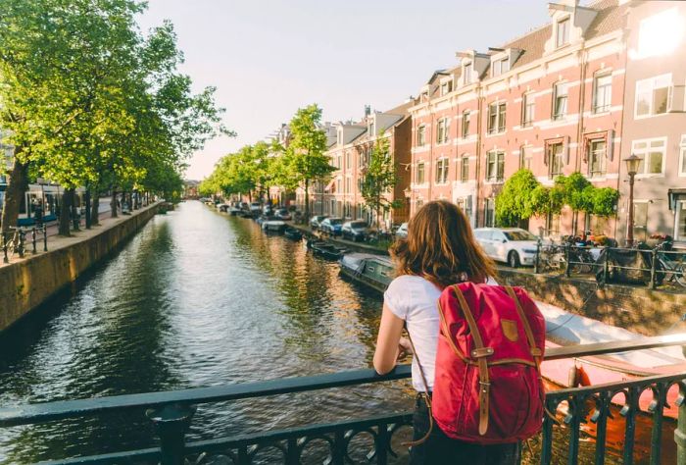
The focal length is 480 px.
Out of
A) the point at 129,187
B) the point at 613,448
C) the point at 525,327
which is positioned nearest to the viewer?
the point at 525,327

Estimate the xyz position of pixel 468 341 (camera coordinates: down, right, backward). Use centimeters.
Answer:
(44, 51, -193)

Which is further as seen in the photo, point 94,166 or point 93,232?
point 93,232

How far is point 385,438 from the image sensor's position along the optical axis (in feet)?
8.46

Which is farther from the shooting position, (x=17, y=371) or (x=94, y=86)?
(x=94, y=86)

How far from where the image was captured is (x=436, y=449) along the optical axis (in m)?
2.20

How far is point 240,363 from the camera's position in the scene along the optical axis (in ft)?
47.7

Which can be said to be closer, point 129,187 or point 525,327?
point 525,327

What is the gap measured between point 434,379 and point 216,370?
1289 centimetres

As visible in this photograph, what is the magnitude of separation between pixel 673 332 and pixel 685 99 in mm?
12491

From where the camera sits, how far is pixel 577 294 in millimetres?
16984

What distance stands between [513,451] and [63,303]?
22075mm

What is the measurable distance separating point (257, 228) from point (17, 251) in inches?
1596

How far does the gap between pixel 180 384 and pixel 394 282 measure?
12.2 meters

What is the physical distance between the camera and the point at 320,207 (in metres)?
67.1

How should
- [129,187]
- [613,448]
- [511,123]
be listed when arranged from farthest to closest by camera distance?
[129,187] > [511,123] > [613,448]

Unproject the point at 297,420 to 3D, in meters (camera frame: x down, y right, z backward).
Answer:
(4.44, -1.08, -11.25)

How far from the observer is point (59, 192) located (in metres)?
50.5

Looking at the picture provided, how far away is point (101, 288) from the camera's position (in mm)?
23500

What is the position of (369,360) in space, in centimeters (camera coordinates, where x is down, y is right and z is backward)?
(401, 84, -1490)

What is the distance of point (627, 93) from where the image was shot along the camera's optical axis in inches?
896

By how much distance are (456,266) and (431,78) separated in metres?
42.3

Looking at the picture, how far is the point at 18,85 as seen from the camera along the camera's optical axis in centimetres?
1881
